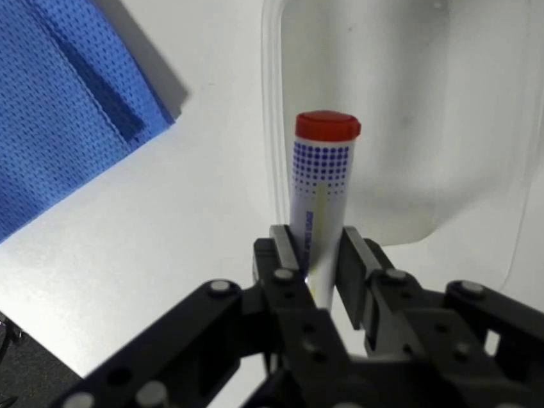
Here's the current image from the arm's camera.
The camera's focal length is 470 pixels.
In this picture, how far from the camera is the orange marker at (320, 177), in inches?
About 5.9 inches.

what is distance of the surface at (335, 69) to the camera
In inches, please.
The depth is 9.5 inches.

How far away does the surface at (392, 55) sit from the point where this was shot, in inches?
The depth is 9.5 inches.

Which lies at a shorter distance from the camera: the surface at (470, 216) or the surface at (78, 102)?
The surface at (78, 102) is nearer.

Give me the range from the camera to the surface at (271, 200). In inches, please.
Close to 10.4 inches.

Quick check: how far is the orange marker at (320, 177) from the surface at (78, 102), in inches?
Approximately 5.4 inches.

